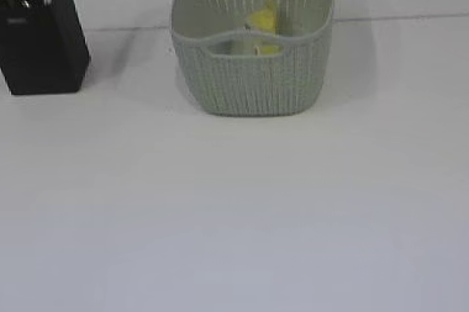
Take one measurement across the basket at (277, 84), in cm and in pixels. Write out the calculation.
Real size ≈ 14.4 cm
Opposite edges: (173, 41), (330, 41)
Size in pixels = 330 − 173 = 157 px
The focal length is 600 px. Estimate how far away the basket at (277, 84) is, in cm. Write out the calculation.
Distance from the camera = focal length × real size ÷ size in pixels = 600 × 14.4 ÷ 157 = 55.0 cm
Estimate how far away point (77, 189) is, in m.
0.551
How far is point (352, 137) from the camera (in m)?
0.581
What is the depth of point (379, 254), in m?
0.481
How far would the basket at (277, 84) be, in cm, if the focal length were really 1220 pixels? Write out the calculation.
Distance from the camera = focal length × real size ÷ size in pixels = 1220 × 14.4 ÷ 157 = 111.9 cm
